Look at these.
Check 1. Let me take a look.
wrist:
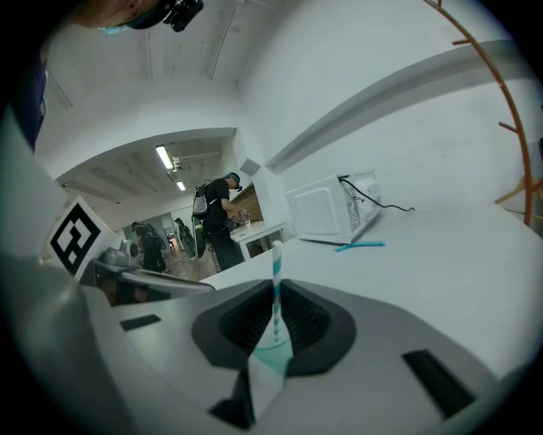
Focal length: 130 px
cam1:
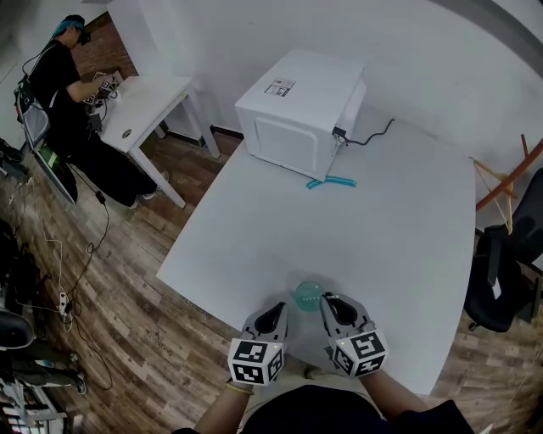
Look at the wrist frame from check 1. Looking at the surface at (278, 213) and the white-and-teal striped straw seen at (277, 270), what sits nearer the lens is the white-and-teal striped straw seen at (277, 270).
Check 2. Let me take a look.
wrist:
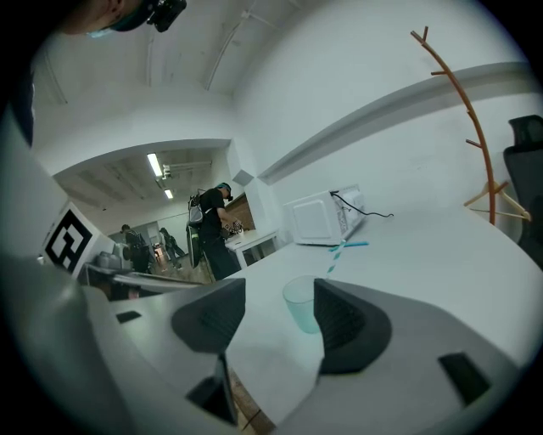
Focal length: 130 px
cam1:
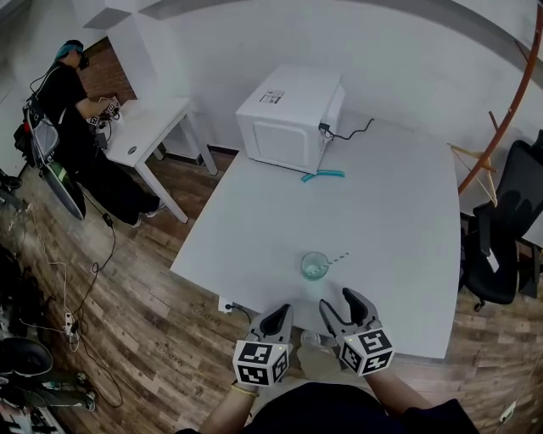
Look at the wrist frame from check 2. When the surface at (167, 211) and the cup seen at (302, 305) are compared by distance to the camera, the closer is the cup seen at (302, 305).
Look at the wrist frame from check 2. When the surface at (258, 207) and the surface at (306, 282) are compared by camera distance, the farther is the surface at (258, 207).
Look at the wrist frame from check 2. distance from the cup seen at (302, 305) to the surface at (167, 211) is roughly 6294 mm
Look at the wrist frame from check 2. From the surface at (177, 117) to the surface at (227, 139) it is 761 mm.
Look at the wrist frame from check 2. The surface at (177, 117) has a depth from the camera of 1167 mm.
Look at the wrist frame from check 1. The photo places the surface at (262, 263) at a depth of 512 mm.
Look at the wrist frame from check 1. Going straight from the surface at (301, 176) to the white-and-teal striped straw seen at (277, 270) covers 1331 mm.
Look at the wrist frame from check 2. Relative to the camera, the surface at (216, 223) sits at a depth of 1401 mm.
